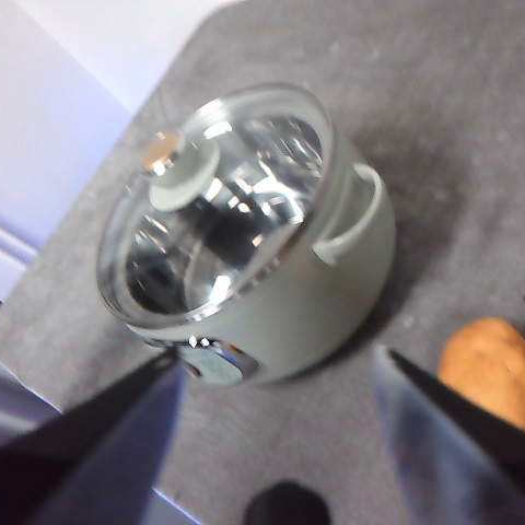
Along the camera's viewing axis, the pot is 33 cm out.
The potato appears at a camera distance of 29 cm.
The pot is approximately 21 cm in width.
